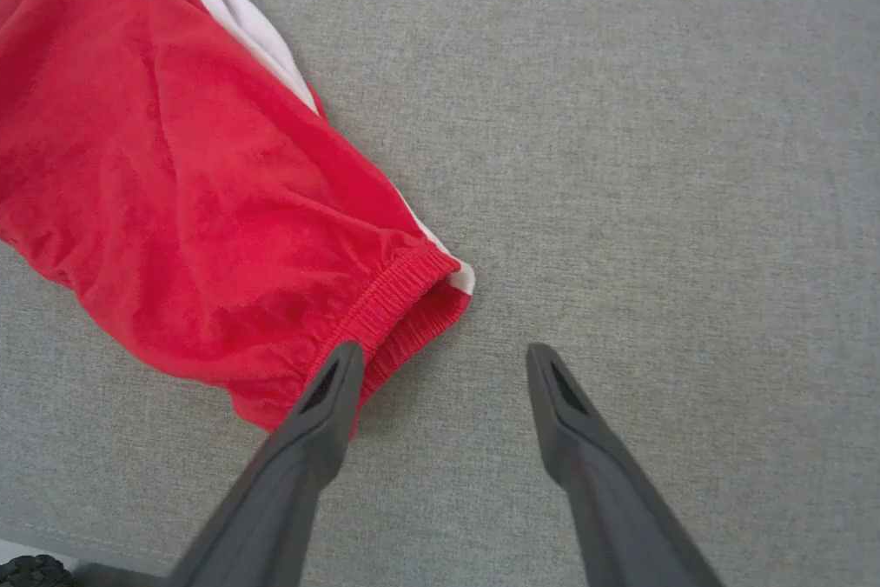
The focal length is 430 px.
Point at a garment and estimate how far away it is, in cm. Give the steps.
Position in the image: (176, 204)
Edge pixels: (79, 300), (302, 76)
Apparent size = √((302 - 79)² + (300 - 76)²) = 316 px
Real size ≈ 14.3 cm
Depth = focal length · real size / apparent size = 430 · 14.3 / 316 = 19.5 cm
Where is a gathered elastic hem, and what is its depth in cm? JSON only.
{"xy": [402, 304], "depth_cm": 15.9}
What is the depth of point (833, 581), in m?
0.171
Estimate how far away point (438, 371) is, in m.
0.190
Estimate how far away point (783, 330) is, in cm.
18.9
